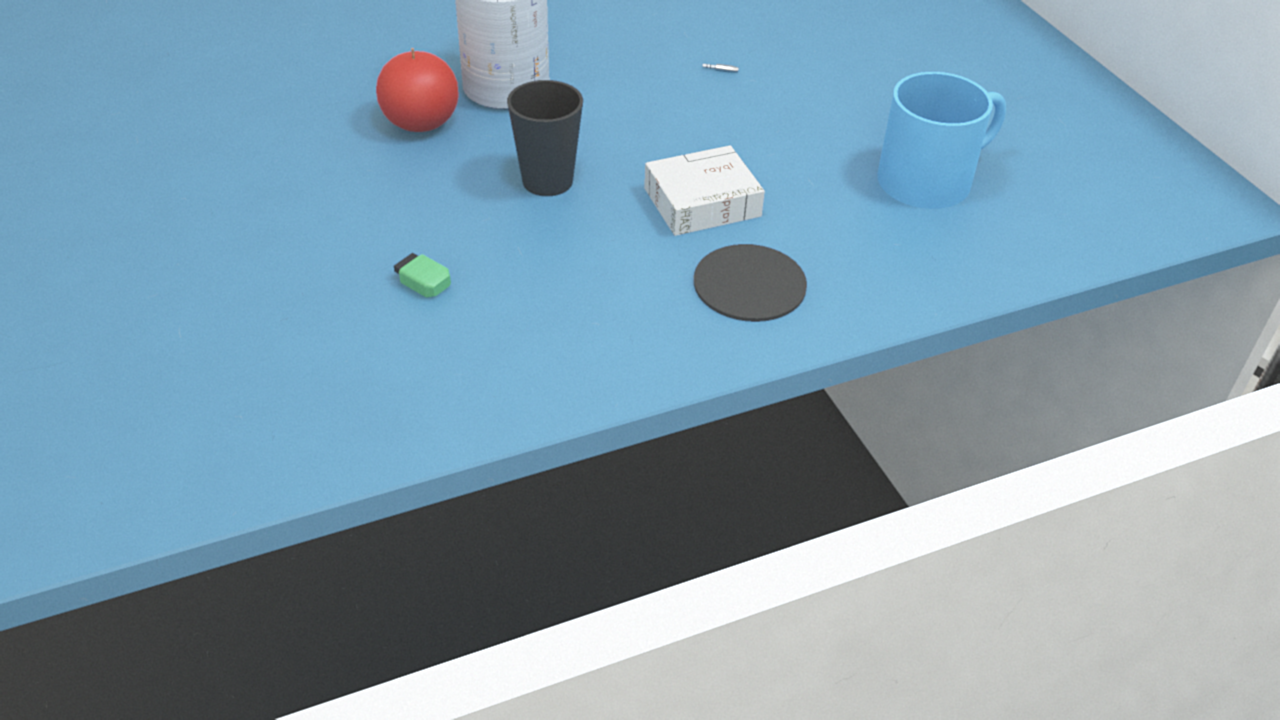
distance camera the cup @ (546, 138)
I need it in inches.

41.0

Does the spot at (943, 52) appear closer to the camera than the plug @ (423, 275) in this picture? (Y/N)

N.

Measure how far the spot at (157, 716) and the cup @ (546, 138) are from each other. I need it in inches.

41.6

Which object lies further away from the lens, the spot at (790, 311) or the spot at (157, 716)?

spot at (157, 716)

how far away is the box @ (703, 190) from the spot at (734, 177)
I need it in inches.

1.3

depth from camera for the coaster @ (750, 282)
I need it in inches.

39.8

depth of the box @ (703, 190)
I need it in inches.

41.6

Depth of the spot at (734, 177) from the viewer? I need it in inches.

42.2

